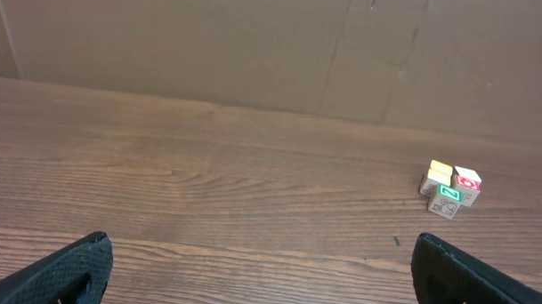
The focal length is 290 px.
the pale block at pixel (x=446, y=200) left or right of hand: right
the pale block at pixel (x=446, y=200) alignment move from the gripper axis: 10 inches right; 6 inches down
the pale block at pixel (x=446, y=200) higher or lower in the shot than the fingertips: higher
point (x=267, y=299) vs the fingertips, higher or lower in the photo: lower
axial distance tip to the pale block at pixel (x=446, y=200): 9 inches
